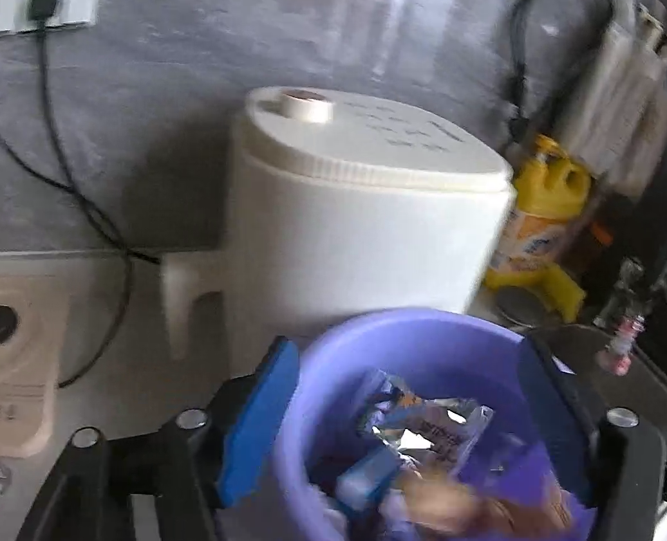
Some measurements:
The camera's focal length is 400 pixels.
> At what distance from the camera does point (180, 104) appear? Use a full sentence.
Along the camera's viewing axis, point (180, 104) is 349 millimeters out.
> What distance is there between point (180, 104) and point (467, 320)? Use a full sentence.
distance from point (180, 104) to point (467, 320) is roughly 327 millimeters
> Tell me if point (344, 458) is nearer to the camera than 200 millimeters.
no
